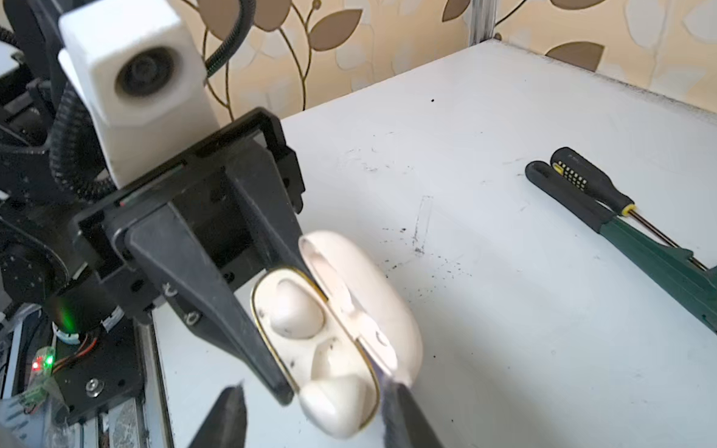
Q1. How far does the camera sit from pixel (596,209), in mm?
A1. Looks like 430 mm.

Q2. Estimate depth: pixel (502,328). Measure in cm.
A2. Somewhere near 36.7 cm.

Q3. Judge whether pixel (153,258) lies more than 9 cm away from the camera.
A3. yes

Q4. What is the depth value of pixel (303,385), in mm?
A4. It's roughly 133 mm from the lens.

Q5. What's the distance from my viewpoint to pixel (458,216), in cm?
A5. Approximately 46.3 cm.

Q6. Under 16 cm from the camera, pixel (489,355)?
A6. no

